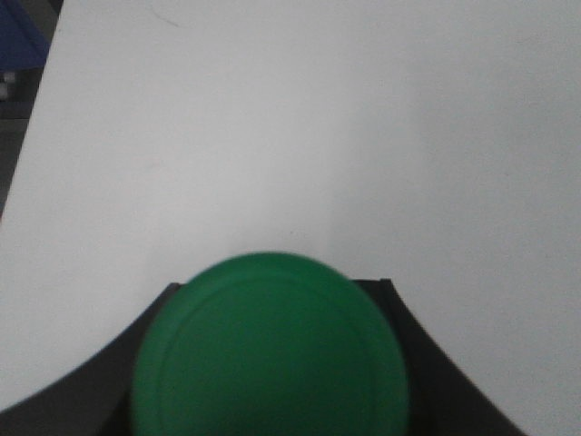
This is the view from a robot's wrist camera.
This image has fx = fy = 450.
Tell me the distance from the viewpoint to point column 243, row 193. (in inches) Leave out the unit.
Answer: 6.5
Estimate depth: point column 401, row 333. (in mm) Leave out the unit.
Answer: 92
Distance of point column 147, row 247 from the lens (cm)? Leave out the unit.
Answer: 16.1
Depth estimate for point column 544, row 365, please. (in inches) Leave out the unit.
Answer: 5.4
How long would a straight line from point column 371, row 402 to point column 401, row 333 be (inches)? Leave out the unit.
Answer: 0.9
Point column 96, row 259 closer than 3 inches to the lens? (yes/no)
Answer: no
